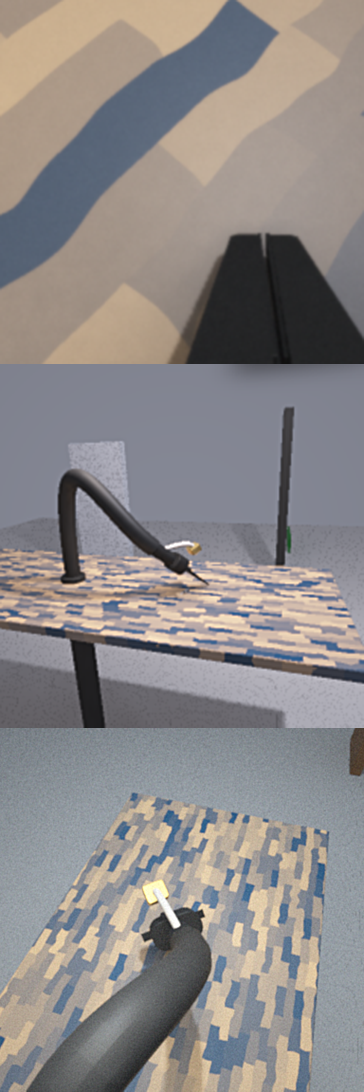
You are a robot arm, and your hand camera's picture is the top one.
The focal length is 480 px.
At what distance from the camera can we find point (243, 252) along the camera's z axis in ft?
0.356

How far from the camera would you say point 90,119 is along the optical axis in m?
0.134

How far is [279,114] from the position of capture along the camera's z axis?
0.453 feet

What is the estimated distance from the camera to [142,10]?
14.9 centimetres

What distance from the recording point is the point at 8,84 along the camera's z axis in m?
0.136

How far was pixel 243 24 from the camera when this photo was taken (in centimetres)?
15.0
